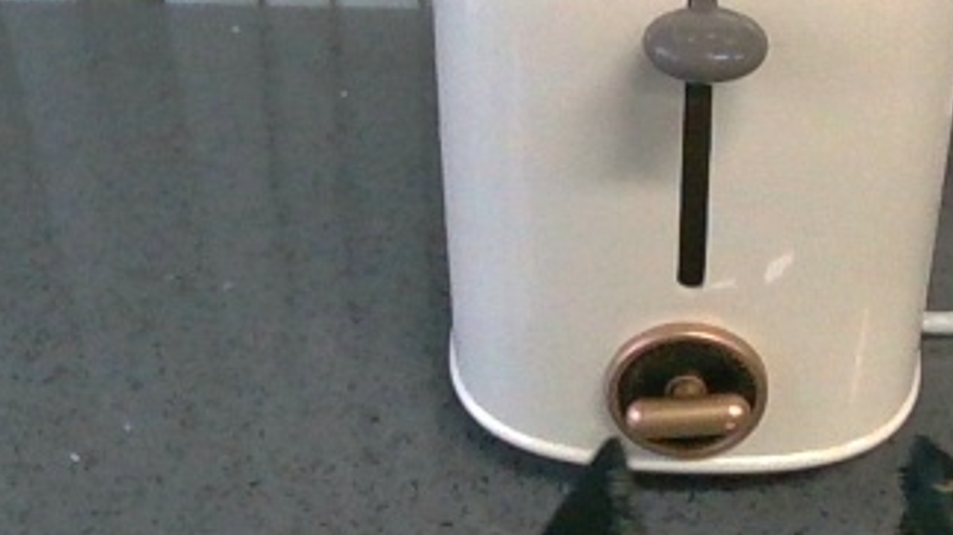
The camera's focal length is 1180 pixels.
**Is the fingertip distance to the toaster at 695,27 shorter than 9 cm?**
no

